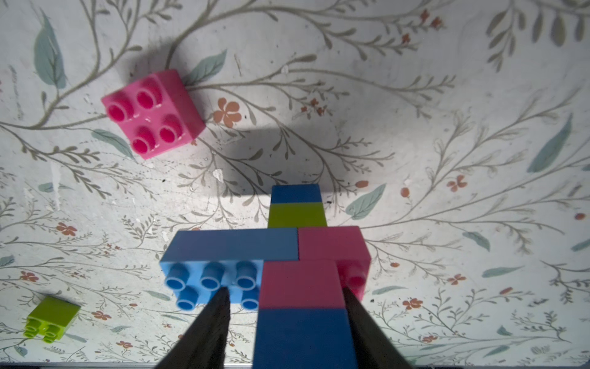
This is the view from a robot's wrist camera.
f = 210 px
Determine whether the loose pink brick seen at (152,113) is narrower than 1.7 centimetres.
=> no
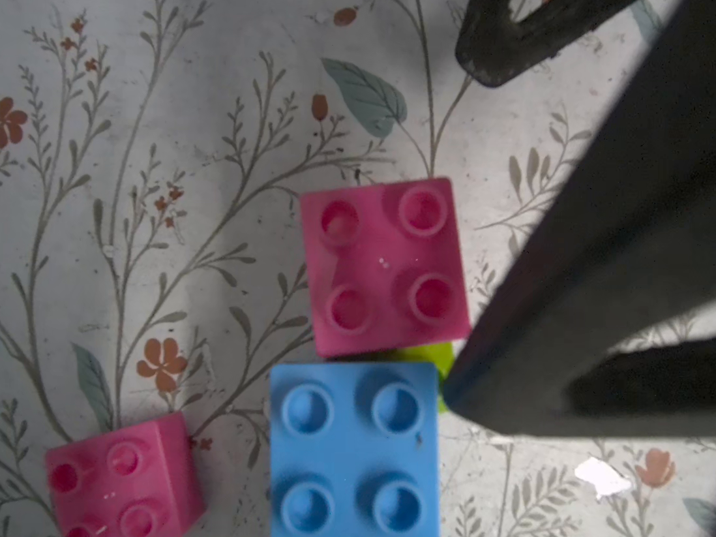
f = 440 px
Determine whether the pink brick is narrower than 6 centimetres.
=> yes
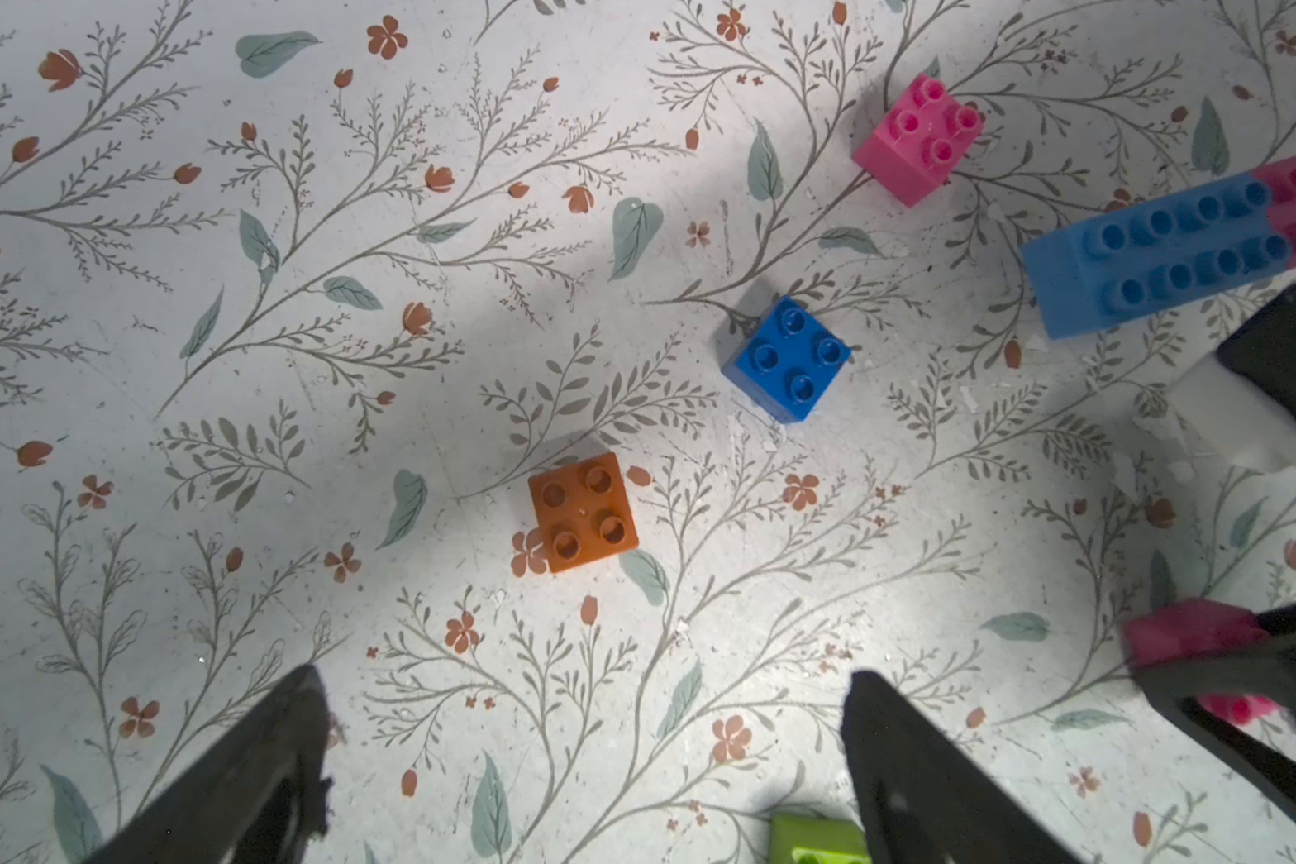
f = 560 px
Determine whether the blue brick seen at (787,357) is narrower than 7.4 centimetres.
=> yes
